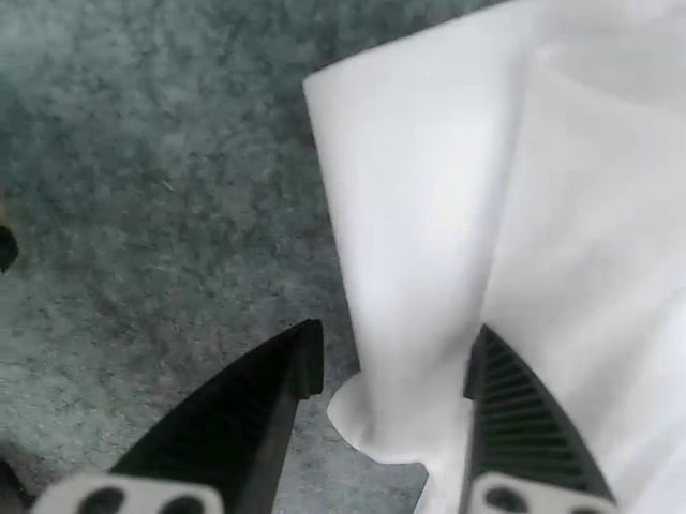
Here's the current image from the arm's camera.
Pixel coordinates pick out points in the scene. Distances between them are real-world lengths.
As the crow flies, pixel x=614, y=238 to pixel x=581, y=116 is 1.2 inches.
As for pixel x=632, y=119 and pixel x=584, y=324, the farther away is pixel x=584, y=324.
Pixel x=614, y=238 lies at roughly 4.5 inches from the camera.
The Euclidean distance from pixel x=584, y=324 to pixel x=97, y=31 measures 5.2 inches.
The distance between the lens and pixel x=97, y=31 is 3.8 inches.
